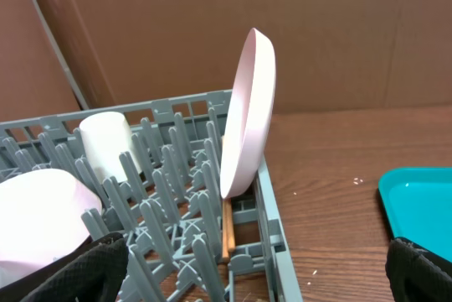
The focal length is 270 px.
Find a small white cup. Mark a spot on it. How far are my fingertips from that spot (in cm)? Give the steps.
Where the fingertips would meet: pixel (256, 248), depth: about 9.5 cm
Small white cup: pixel (104, 128), depth: about 35.5 cm
Ahead = object depth - fingertip depth = 35.5 - 9.5 = 26.0 cm
Right of the fingertips: about -20.2 cm
Down from the fingertips: about -6.4 cm
Total distance = sqrt(ahead^2 + right^2 + down^2) = sqrt(26.0^2 + (-20.2)^2 + (-6.4)^2) = 33.5 cm
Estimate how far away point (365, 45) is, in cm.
52.6
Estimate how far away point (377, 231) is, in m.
0.305
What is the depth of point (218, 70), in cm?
60.1
